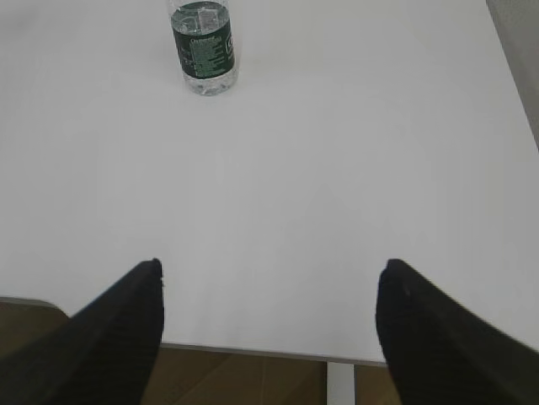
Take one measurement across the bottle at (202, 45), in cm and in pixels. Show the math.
Real size ~ 5.7 cm
Opposite edges: (177, 50), (232, 41)
Apparent size = sqrt((232 - 177)**2 + (50 - 41)**2) = 56 px
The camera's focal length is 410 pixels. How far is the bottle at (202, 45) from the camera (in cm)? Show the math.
Depth = focal length * real size / apparent size = 410 * 5.7 / 56 = 41.7 cm
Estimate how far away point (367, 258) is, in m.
0.353
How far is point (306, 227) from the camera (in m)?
0.371
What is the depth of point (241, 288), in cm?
33.9
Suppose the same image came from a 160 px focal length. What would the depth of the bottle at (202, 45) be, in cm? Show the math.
Depth = focal length * real size / apparent size = 160 * 5.7 / 56 = 16.3 cm
